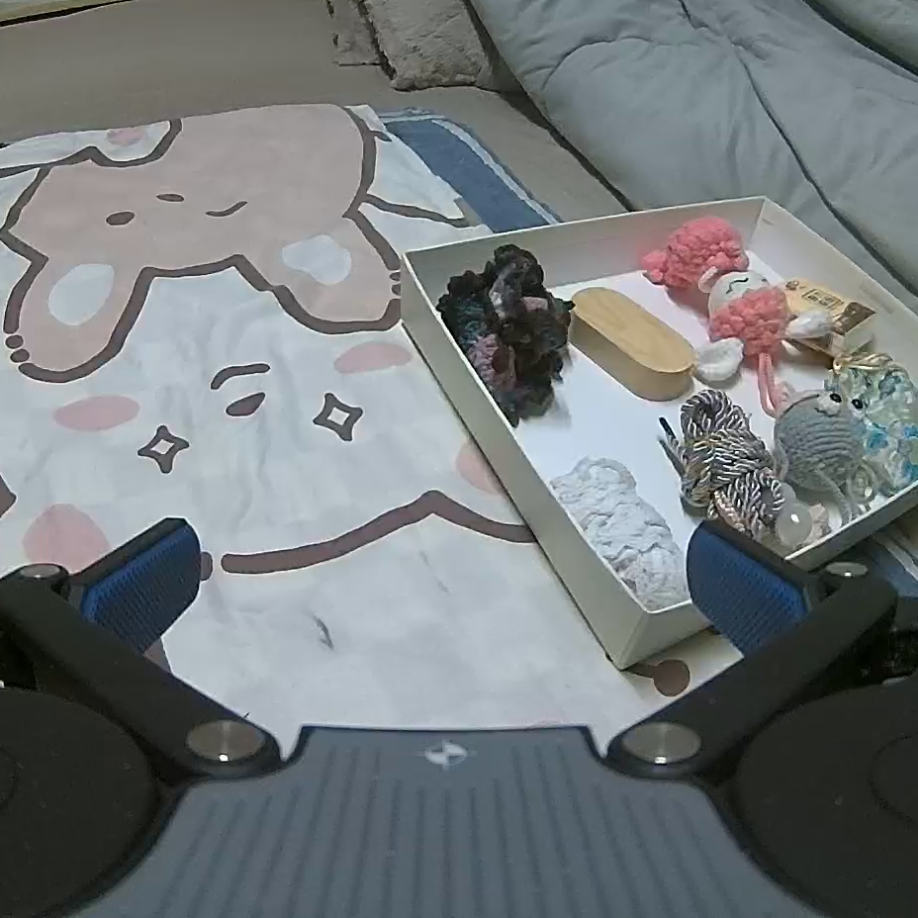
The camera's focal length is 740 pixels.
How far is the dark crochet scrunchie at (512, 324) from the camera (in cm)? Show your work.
Actual size ≈ 8.0 cm
Edges: (478, 271), (554, 385)
Apparent size = √((554 − 478)² + (385 − 271)²) = 137 px
Depth = focal length × actual size ÷ apparent size = 740 × 8.0 ÷ 137 = 43.2 cm
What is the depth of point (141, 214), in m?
0.546
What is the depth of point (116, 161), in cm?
60.7
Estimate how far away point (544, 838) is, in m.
0.048
